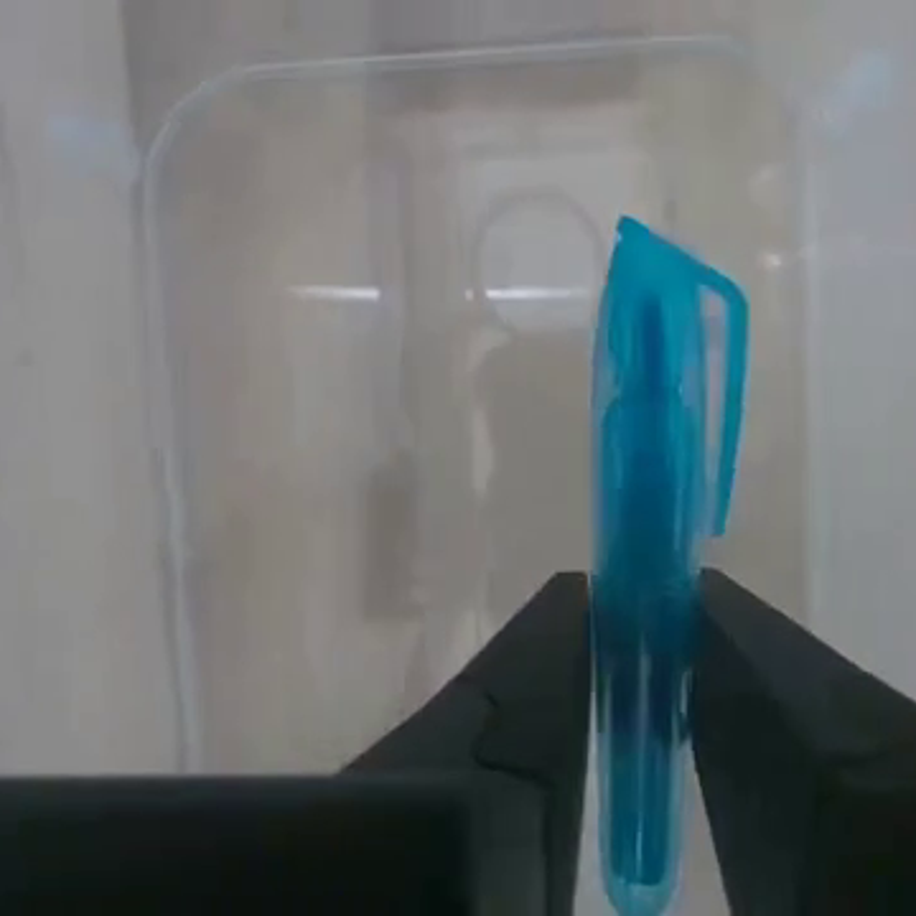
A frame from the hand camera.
Prompt: distance from fingertips to the blue marker at x=650, y=510? Tell me briefly.
Response: 0.019 m from the fingertips.

